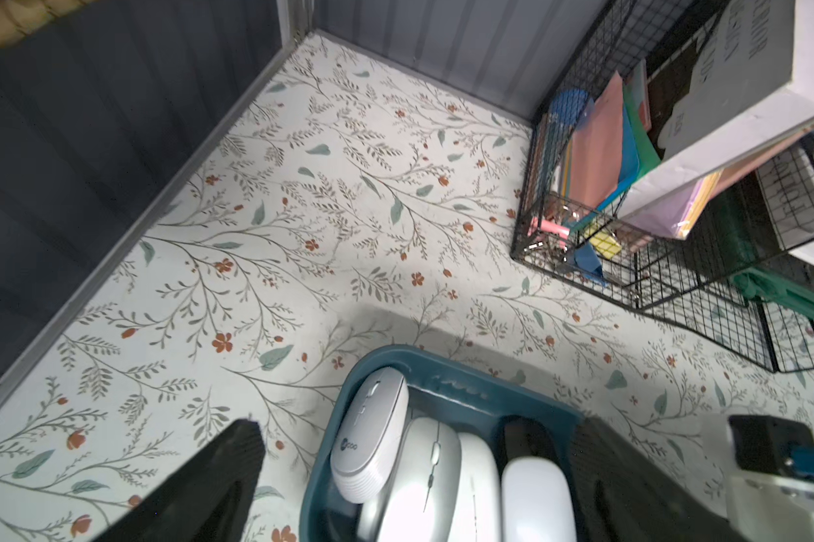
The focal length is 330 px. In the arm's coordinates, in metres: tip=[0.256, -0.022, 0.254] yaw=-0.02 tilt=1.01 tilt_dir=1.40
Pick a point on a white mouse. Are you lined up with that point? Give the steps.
White mouse: pixel (368, 438)
Spot straight below the gripper: (362, 444)
Error right in the picture: about 0.005 m
Error up in the picture: about 0.003 m
Picture right, in the arm's axes = (cos(yaw), sin(yaw)) = (cos(-0.02), sin(-0.02)) = (1.000, -0.020)
Picture up, in the arm's axes = (-sin(yaw), cos(yaw)) = (0.020, 1.000)
Move = error right * picture right + error up * picture up = 0.005 * (1.000, -0.020) + 0.003 * (0.020, 1.000) = (0.005, 0.003) m
Target = tip + move = (0.256, -0.022) + (0.005, 0.003) = (0.261, -0.019) m
Length of the move = sqrt(0.005^2 + 0.003^2) = 0.006 m
Lined up (within 0.02 m)? 0.006 < 0.02, so yes
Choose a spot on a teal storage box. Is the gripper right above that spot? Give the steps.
Teal storage box: pixel (459, 396)
Spot straight below the gripper: (362, 444)
Error right in the picture: about 0.100 m
Error up in the picture: about 0.039 m
Picture right, in the arm's axes = (cos(yaw), sin(yaw)) = (cos(-0.02), sin(-0.02)) = (1.000, -0.020)
Picture up, in the arm's axes = (-sin(yaw), cos(yaw)) = (0.020, 1.000)
Move = error right * picture right + error up * picture up = 0.100 * (1.000, -0.020) + 0.039 * (0.020, 1.000) = (0.101, 0.037) m
Target = tip + move = (0.256, -0.022) + (0.101, 0.037) = (0.357, 0.015) m
Length of the move = sqrt(0.101^2 + 0.037^2) = 0.108 m
Lined up (within 0.02 m)? 0.108 >= 0.02, so no
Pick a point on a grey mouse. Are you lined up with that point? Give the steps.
Grey mouse: pixel (420, 504)
Spot straight below the gripper: (362, 444)
Error right in the picture: about 0.044 m
Error up in the picture: about -0.033 m
Picture right, in the arm's axes = (cos(yaw), sin(yaw)) = (cos(-0.02), sin(-0.02)) = (1.000, -0.020)
Picture up, in the arm's axes = (-sin(yaw), cos(yaw)) = (0.020, 1.000)
Move = error right * picture right + error up * picture up = 0.044 * (1.000, -0.020) + (-0.033) * (0.020, 1.000) = (0.043, -0.034) m
Target = tip + move = (0.256, -0.022) + (0.043, -0.034) = (0.299, -0.056) m
Length of the move = sqrt(0.043^2 + (-0.034)^2) = 0.055 m
Lined up (within 0.02 m)? 0.055 >= 0.02, so no
